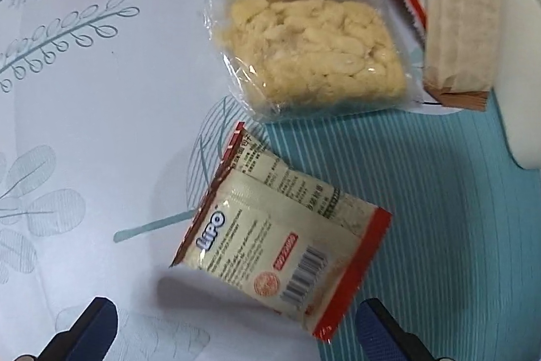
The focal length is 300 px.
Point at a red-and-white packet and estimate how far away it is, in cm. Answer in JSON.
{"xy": [293, 241], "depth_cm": 12.5}
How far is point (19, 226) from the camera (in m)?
0.136
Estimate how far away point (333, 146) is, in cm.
14.0
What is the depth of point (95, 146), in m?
0.137
